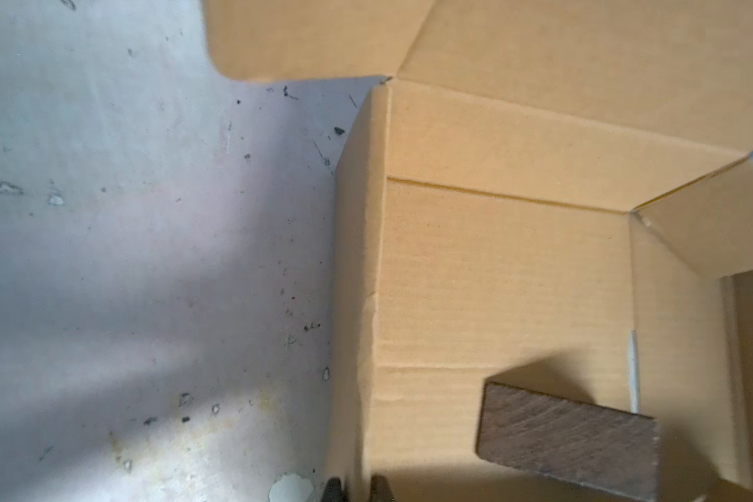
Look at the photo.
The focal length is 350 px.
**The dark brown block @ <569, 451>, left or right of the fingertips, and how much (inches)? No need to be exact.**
Right by 4 inches.

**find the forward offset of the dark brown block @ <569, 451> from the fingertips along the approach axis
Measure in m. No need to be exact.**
0.05 meters.

